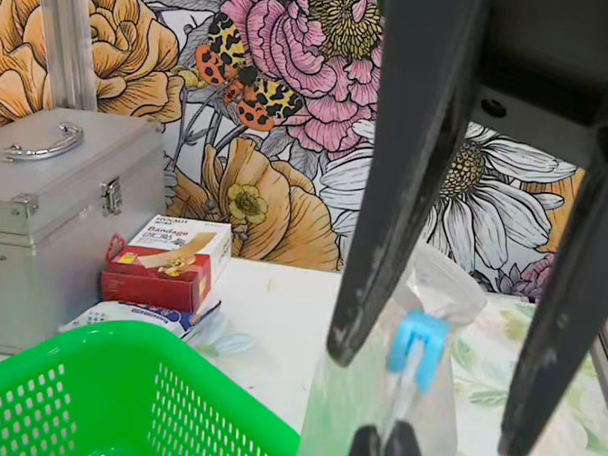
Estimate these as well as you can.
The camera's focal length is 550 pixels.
Say the depth of point (113, 373). I need it in centimeters. Number only.
50.6
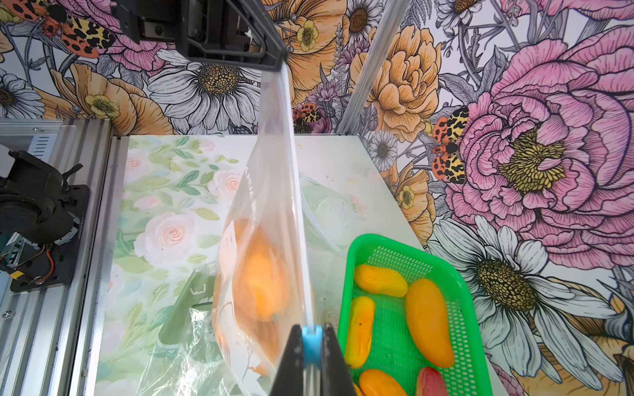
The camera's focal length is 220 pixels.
Say the depth of point (526, 34). I need it in centimeters. Number only.
38.1
